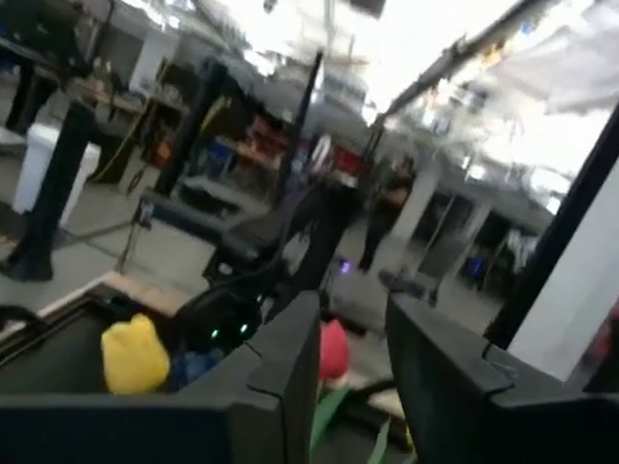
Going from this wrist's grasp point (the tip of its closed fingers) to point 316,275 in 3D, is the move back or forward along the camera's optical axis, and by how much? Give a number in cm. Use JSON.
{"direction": "forward", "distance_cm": 65.5}

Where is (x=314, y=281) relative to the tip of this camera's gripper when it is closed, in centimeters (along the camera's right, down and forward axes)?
(-0.4, 7.1, 65.6)

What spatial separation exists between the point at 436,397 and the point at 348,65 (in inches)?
187.14

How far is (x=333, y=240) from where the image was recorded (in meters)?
0.753

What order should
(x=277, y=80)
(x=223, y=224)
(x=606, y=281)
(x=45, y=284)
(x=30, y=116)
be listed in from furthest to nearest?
(x=277, y=80) → (x=30, y=116) → (x=606, y=281) → (x=45, y=284) → (x=223, y=224)

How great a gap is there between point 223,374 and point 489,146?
4833 millimetres

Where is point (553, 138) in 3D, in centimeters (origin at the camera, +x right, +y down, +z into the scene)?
(253.7, -97.0, 425.9)

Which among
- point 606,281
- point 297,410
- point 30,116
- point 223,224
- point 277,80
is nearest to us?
point 297,410

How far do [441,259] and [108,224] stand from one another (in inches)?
119.79

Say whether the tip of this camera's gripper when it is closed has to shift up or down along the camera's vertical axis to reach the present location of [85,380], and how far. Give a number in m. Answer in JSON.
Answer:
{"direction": "down", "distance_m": 0.194}

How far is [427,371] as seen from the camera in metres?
0.078

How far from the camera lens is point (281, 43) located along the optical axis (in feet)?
14.854

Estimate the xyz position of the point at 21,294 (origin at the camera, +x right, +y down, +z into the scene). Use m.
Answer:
(-1.459, 0.317, 2.126)

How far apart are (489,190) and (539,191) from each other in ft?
1.705

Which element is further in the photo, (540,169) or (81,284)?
(540,169)

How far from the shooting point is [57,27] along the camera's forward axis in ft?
12.301

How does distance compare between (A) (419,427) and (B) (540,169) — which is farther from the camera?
(B) (540,169)

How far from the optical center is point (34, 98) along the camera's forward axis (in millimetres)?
3926

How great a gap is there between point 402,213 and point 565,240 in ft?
13.023

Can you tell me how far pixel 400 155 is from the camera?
4.561 meters

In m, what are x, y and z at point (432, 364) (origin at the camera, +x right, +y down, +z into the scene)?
(0.022, 0.024, 0.075)

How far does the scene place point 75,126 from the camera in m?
2.161

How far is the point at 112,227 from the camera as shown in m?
3.500

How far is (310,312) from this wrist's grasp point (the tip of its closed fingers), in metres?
0.022

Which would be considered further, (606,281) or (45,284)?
(606,281)

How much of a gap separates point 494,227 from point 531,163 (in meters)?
0.773

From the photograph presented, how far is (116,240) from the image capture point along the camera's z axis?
3327 millimetres
